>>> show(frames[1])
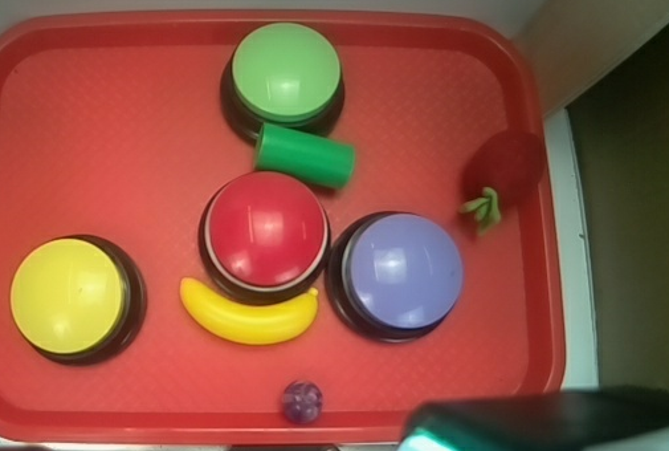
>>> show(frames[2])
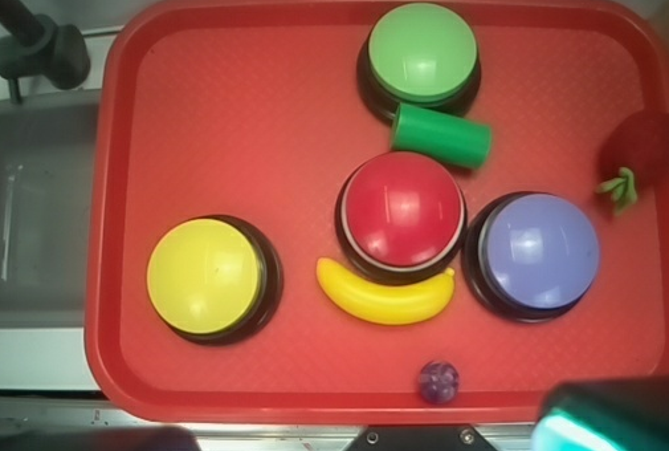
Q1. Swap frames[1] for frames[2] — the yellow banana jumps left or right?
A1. right

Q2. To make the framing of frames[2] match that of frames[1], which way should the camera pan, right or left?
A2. right

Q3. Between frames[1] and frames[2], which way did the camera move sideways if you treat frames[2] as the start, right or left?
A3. right

